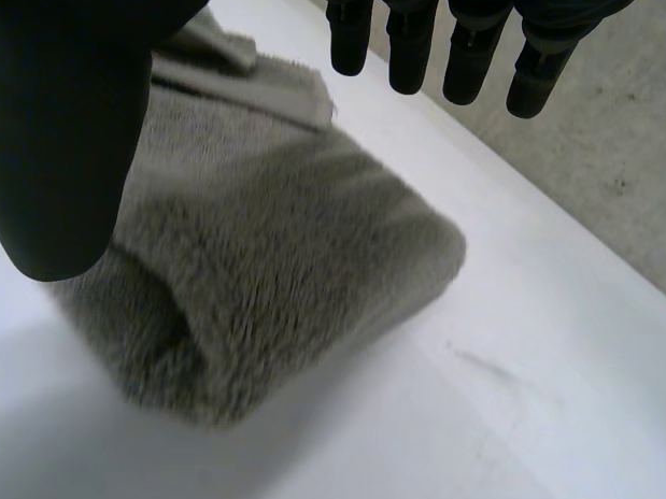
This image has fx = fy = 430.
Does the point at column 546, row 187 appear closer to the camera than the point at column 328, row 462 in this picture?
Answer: No.
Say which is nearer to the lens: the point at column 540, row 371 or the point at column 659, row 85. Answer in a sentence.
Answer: The point at column 540, row 371 sits closer.
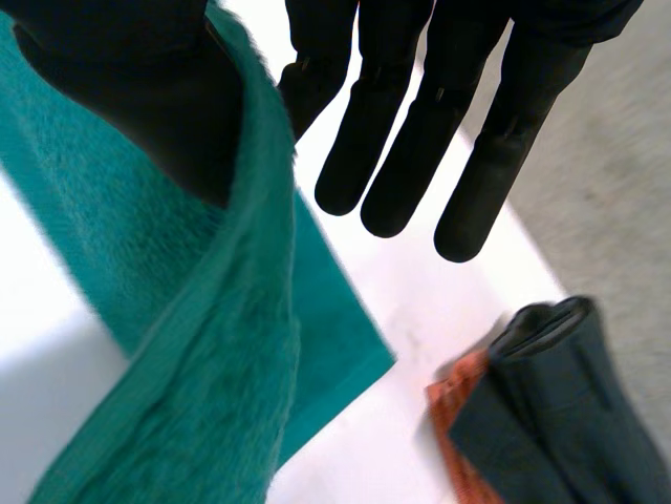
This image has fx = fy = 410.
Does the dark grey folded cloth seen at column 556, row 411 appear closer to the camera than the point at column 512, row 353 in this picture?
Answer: Yes.
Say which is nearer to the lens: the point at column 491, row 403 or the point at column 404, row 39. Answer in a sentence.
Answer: The point at column 404, row 39 sits closer.
